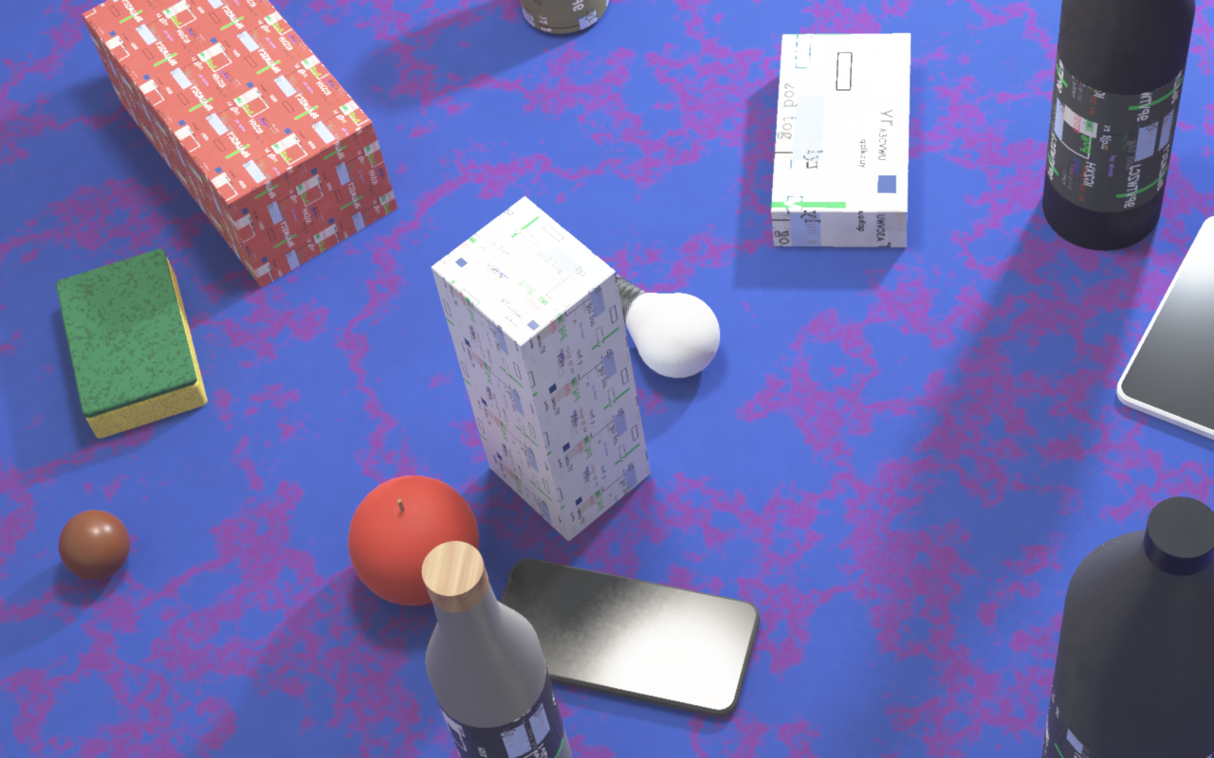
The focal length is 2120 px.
Is the sponge seen at [130, 344] more than 0.1m wide, edge to edge? (Y/N)
Answer: N
Could a parallel gripper set to 0.1m close around the ball seen at [94, 545]? (Y/N)
Answer: Y
how far away is the box seen at [545, 365] from the sponge seen at [130, 344]
Answer: Around 0.35m
